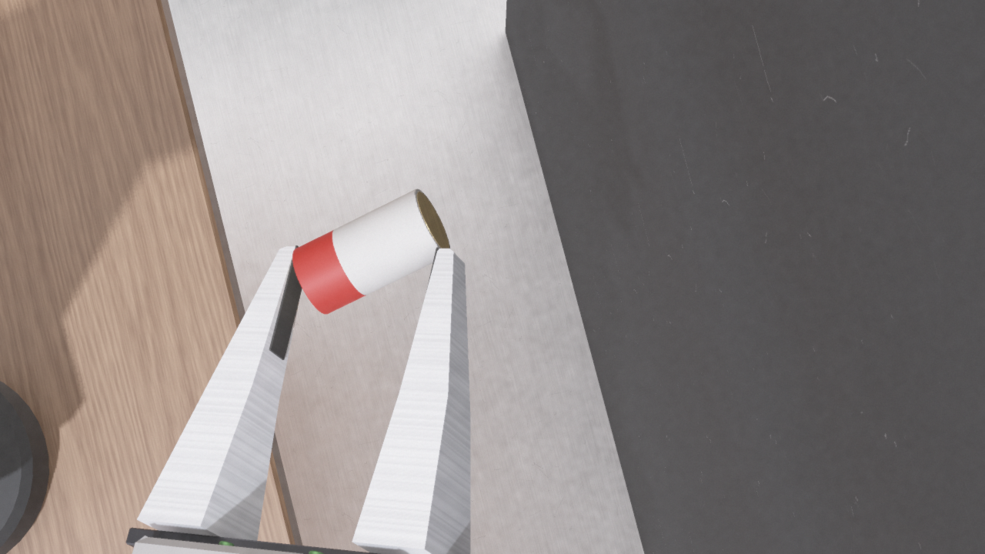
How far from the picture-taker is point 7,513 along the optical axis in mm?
718

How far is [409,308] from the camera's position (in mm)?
1711

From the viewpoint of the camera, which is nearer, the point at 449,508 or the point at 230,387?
the point at 449,508

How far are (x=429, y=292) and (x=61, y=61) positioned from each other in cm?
29.7

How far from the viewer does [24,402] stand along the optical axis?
0.752 m

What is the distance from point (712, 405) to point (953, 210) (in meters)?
0.515

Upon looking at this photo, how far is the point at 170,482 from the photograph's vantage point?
0.559m

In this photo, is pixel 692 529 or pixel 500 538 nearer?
pixel 692 529

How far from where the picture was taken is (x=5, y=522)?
2.354 feet

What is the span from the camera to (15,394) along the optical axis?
0.748 meters

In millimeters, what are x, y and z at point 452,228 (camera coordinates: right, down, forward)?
(-42, -51, 1720)

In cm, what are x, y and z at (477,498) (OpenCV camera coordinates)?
(-1.5, 22.7, 169.3)

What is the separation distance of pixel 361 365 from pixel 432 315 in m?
1.158

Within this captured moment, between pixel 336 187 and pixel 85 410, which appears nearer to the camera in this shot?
pixel 85 410

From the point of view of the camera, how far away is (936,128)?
1.329 ft

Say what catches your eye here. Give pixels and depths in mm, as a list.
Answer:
- battery (369, 251): 572 mm

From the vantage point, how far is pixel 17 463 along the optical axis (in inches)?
28.35

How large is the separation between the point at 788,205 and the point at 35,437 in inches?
13.96
